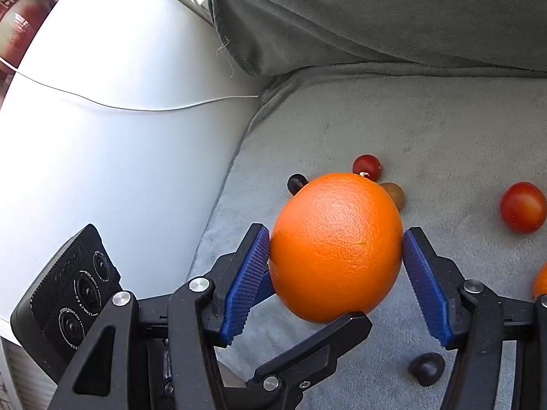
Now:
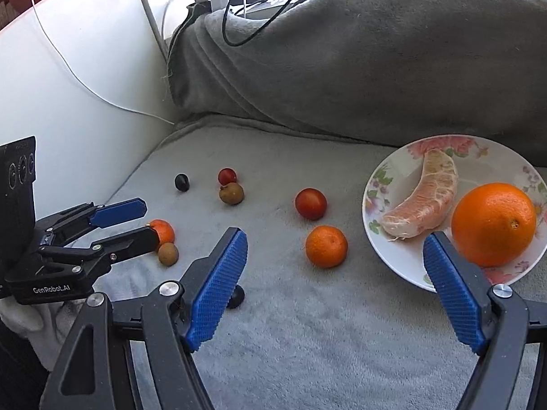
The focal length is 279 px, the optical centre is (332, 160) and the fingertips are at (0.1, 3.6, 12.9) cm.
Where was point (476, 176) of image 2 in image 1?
out of view
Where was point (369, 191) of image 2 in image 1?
out of view
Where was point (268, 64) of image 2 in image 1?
out of view
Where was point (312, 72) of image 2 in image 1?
out of view
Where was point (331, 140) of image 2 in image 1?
[503, 77]
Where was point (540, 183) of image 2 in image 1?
out of view
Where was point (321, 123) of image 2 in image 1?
[486, 55]
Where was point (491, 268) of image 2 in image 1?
out of view
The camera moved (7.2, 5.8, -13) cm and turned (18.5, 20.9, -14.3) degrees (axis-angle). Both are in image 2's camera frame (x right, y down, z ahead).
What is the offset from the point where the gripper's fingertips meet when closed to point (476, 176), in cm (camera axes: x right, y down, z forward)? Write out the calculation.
Same point in image 1: out of view, so can't triangulate
Depth by eye ≈ 26.4 cm
Right of the camera ≈ 15.1 cm
Down from the camera ≈ 1.7 cm
From the fingertips = (right, down, depth) − fingertips = (15.1, 1.7, 26.4) − (0.1, 3.6, 12.9) = (15.0, -1.9, 13.5) cm
Would the fingertips close on that exact spot? no
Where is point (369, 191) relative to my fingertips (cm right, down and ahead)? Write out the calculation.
Same point in image 1: out of view, so can't triangulate
Depth by eye ≈ 25.7 cm
Right of the camera = (x − centre x) × depth / focal length = (369 − 332) × 25.7 / 279 = 3.4 cm
Down from the camera = (y − centre y) × depth / focal length = (191 − 160) × 25.7 / 279 = 2.9 cm
From the fingertips = (right, down, depth) − fingertips = (3.4, 2.9, 25.7) − (0.1, 3.6, 12.9) = (3.3, -0.7, 12.8) cm
Would the fingertips close on that exact spot? no
